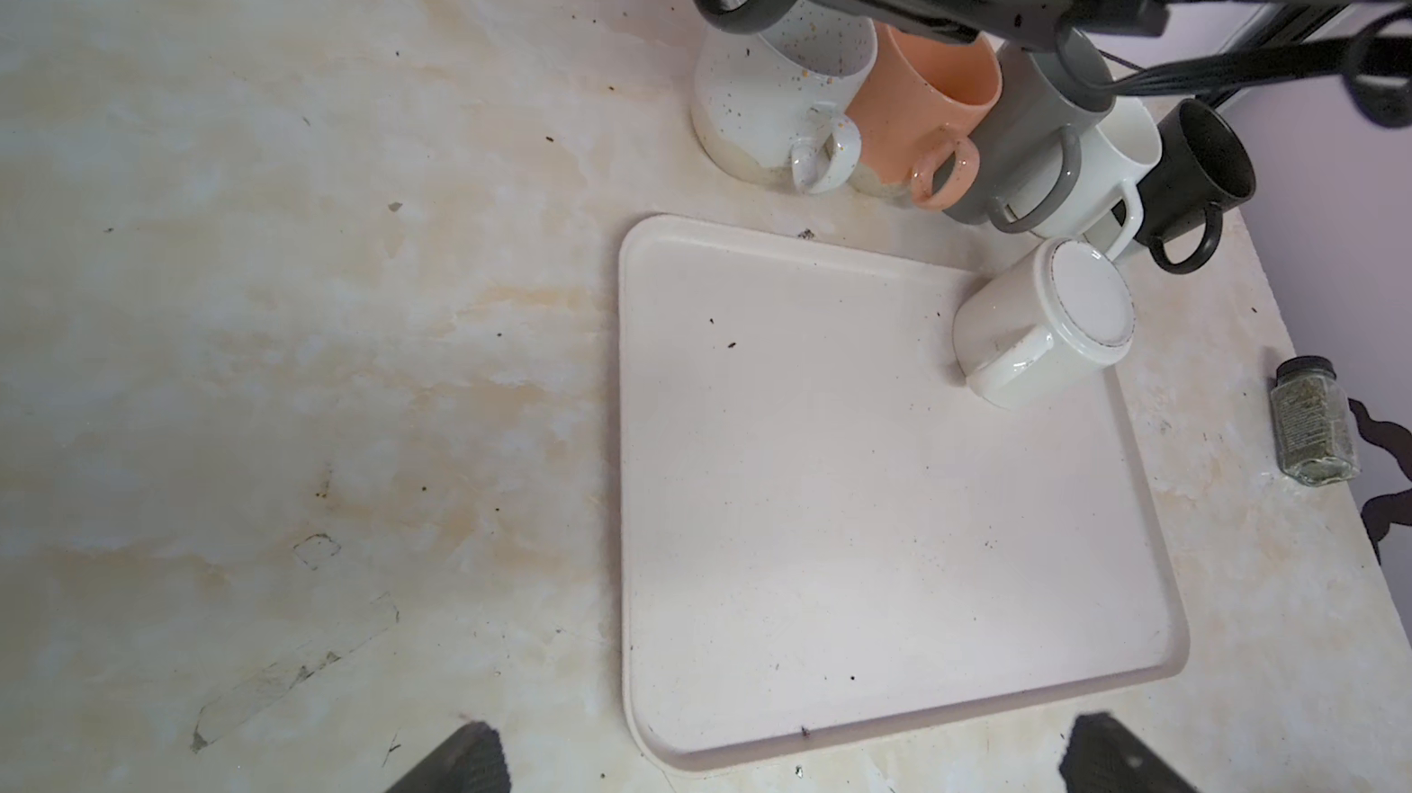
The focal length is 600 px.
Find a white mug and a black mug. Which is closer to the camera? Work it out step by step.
White mug: at (1046, 324), depth ≈ 35.6 cm
Black mug: at (1201, 182), depth ≈ 45.0 cm
Compare the depths: 35.6 < 45.0
Closer: white mug
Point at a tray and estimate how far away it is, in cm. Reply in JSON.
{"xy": [895, 560], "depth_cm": 34.8}
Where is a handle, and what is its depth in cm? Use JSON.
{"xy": [1003, 369], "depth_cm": 36.9}
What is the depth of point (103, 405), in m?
0.228
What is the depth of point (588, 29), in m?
0.382
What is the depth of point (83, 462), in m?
0.221
